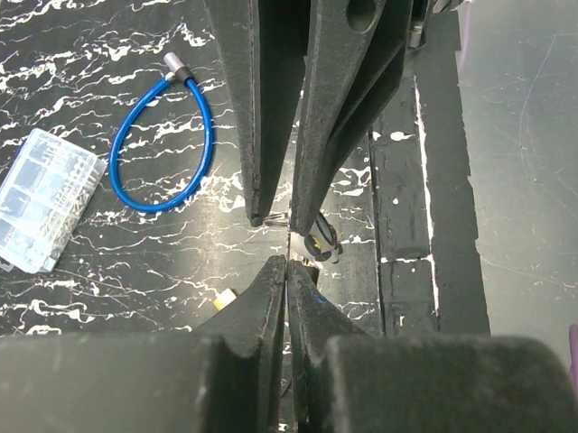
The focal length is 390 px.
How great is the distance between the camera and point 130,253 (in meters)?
0.58

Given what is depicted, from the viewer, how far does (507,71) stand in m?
0.51

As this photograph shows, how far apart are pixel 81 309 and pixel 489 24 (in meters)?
0.71

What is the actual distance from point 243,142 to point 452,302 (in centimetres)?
40.5

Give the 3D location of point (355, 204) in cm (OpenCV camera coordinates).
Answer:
(8.8, -1.6, 51.6)

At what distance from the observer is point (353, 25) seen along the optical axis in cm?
10.7

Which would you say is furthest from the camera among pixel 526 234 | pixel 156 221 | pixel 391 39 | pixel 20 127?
pixel 20 127

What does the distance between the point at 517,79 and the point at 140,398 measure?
23.42 inches

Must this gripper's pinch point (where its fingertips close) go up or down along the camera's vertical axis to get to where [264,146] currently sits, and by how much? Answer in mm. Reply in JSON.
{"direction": "up", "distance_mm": 45}

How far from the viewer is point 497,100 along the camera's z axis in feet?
1.65

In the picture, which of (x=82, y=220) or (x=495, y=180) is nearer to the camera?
(x=495, y=180)

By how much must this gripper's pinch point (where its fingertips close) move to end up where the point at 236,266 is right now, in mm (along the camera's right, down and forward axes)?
(-71, 50, 388)

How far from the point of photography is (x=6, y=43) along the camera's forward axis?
0.75 meters

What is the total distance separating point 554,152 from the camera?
0.47 metres

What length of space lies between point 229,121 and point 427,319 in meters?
0.39

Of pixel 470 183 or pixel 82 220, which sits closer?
pixel 470 183

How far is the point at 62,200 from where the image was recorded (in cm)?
59.5

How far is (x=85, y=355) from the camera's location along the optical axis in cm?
3.3

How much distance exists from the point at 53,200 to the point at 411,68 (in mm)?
564

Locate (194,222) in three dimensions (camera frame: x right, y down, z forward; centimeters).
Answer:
(-13.7, 0.8, 56.7)

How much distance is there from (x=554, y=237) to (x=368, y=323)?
239 millimetres

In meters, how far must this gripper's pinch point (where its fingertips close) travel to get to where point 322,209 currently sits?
0.38

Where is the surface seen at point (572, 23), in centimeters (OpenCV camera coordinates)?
(36.8, -25.2, 50.1)

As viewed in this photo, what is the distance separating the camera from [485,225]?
1.547 feet

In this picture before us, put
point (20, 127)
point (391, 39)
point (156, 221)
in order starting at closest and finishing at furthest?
1. point (391, 39)
2. point (156, 221)
3. point (20, 127)

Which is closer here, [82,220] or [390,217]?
[390,217]

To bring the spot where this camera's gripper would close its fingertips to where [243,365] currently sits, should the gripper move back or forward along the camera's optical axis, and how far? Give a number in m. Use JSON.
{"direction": "back", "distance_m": 0.104}
